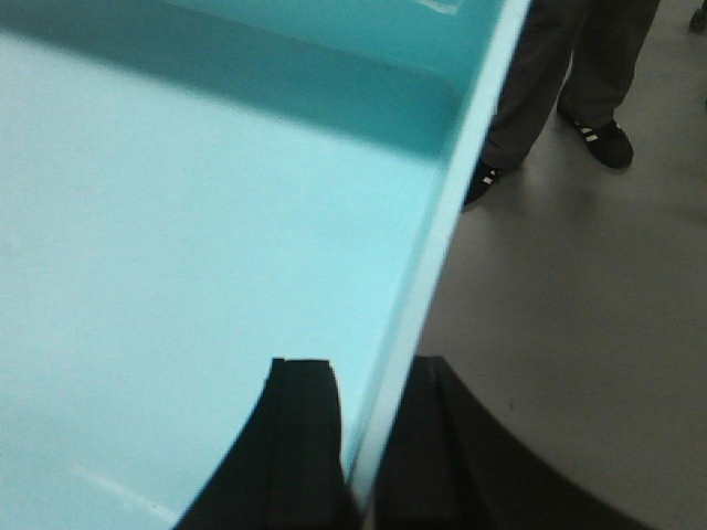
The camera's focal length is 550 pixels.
Comparing the surface at (647, 370) with the surface at (391, 449), the nearer to the camera is the surface at (391, 449).
The surface at (37, 415) is at a depth of twenty-one centimetres.
Along the camera's viewing axis, the surface at (457, 488) is eight centimetres out.
The distance between the lens and the surface at (302, 500) is seven centimetres.
